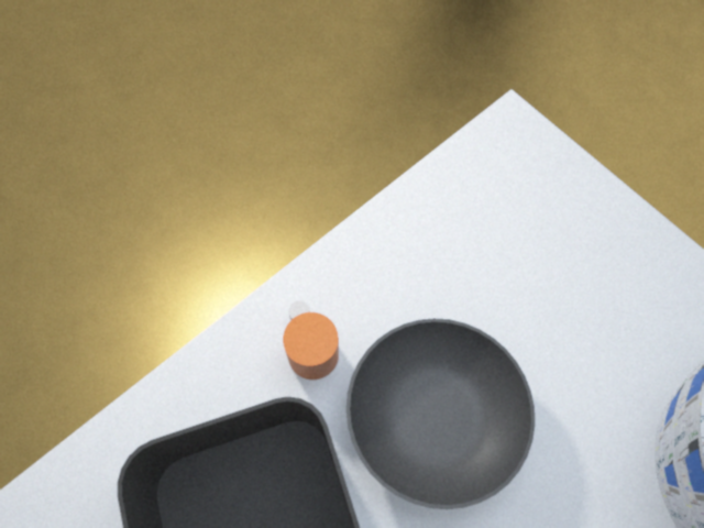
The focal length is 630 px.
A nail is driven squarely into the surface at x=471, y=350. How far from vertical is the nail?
48 deg
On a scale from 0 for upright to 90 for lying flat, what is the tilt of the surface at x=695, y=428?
5 deg
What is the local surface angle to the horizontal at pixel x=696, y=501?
81 deg
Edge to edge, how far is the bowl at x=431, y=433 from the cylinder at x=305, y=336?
1.8 centimetres
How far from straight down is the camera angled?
23 deg
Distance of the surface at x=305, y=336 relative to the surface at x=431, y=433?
12.8 centimetres
